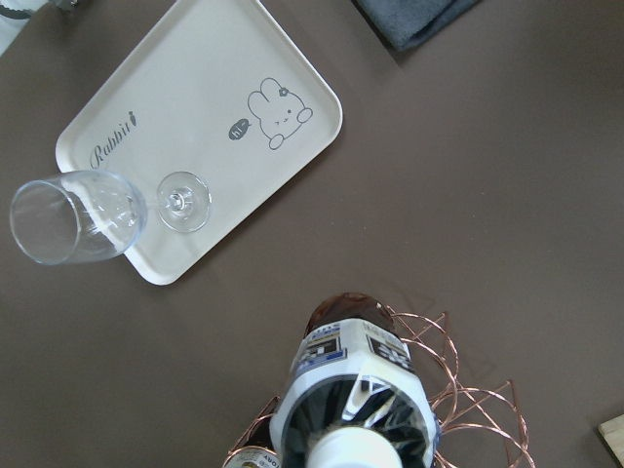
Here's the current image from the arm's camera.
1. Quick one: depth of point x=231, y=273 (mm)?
514 millimeters
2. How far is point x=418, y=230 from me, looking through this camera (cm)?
45.7 centimeters
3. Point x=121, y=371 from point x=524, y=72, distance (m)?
0.565 meters
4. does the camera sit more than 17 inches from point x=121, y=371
Yes
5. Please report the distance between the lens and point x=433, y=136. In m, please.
0.441 meters
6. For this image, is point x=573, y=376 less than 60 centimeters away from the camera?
Yes
